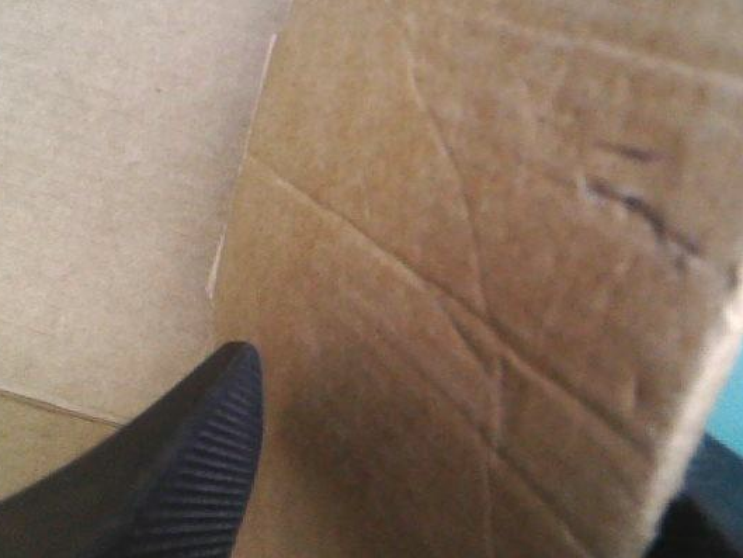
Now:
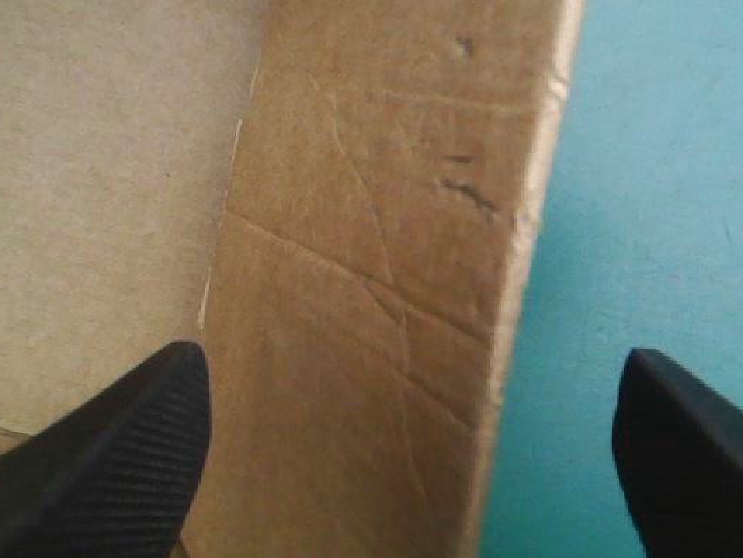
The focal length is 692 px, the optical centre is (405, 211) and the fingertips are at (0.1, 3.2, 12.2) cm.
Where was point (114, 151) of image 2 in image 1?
[89, 52]
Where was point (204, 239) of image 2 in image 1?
[201, 176]
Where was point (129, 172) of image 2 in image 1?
[109, 82]
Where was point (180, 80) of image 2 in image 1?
out of view
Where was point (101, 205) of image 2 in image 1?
[73, 122]
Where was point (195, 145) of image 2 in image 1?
[195, 54]
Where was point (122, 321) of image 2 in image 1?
[98, 265]
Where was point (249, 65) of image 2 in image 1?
out of view
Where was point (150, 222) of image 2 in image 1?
[135, 149]
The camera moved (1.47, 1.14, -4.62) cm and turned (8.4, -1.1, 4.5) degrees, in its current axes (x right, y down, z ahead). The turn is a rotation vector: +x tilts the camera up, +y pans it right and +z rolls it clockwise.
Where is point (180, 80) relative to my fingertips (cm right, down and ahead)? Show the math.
Match in image 1: out of view, so can't triangulate
Estimated depth ≈ 19.6 cm
Right of the camera = (x - centre x) · depth / focal length = (180 - 405) · 19.6 / 692 = -6.4 cm
Down from the camera = (y - centre y) · depth / focal length = (80 - 211) · 19.6 / 692 = -3.7 cm
From the fingertips = (right, down, depth) - fingertips = (-6.4, -3.7, 19.6) - (0.1, 3.2, 12.2) = (-6.5, -6.9, 7.4) cm
Between the fingers? no
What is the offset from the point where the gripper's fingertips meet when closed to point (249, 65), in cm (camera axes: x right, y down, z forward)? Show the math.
Match in image 1: out of view, so can't triangulate
Estimated depth ≈ 19.6 cm
Right of the camera = (x - centre x) · depth / focal length = (249 - 405) · 19.6 / 692 = -4.4 cm
Down from the camera = (y - centre y) · depth / focal length = (65 - 211) · 19.6 / 692 = -4.1 cm
From the fingertips = (right, down, depth) - fingertips = (-4.4, -4.1, 19.6) - (0.1, 3.2, 12.2) = (-4.5, -7.3, 7.4) cm
Between the fingers? no
